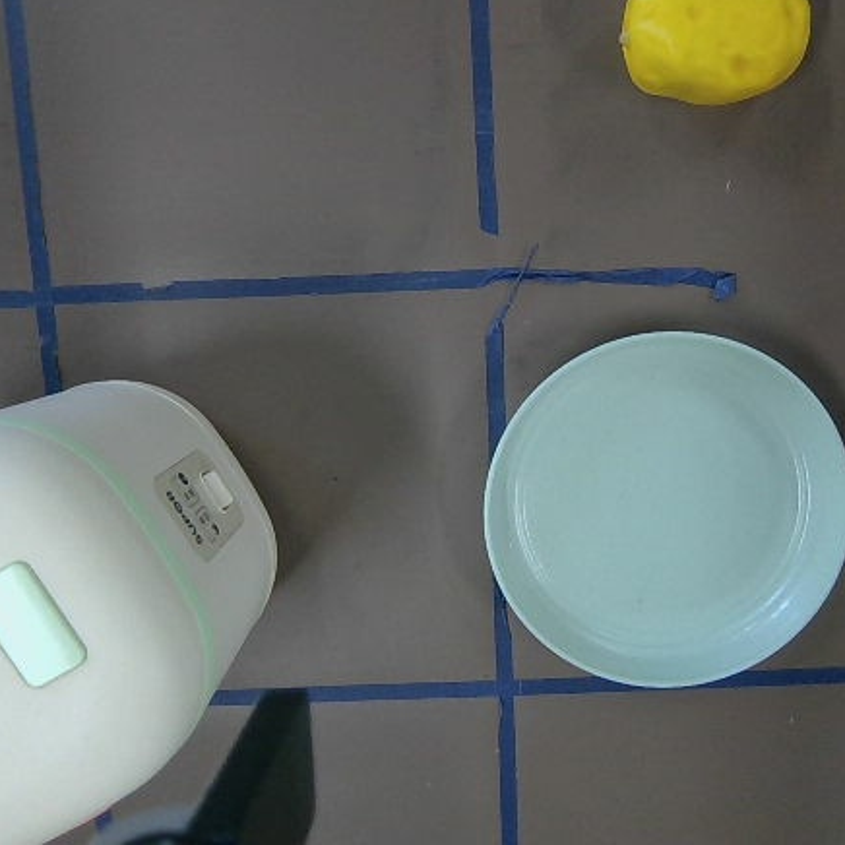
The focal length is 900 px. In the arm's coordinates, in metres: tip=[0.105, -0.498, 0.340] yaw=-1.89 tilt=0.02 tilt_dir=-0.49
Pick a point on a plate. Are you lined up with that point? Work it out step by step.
Plate: pixel (669, 506)
Going straight down, the gripper lands at: (534, 430)
Gap right in the image ~ 0.075 m
Gap up in the image ~ -0.046 m
Image right, in the arm's axes = (cos(yaw), sin(yaw)) = (cos(-1.89), sin(-1.89)) = (-0.314, -0.949)
Image up, in the arm's axes = (-sin(yaw), cos(yaw)) = (0.949, -0.314)
Move = gap right * image right + gap up * image up = 0.075 * (-0.314, -0.949) + (-0.046) * (0.949, -0.314) = (-0.067, -0.057) m
Target = tip + move = (0.105, -0.498) + (-0.067, -0.057) = (0.038, -0.555) m
Distance to move = sqrt((-0.067)**2 + (-0.057)**2) = 0.088 m
Lined up (within 0.02 m)? 0.088 >= 0.02, so no
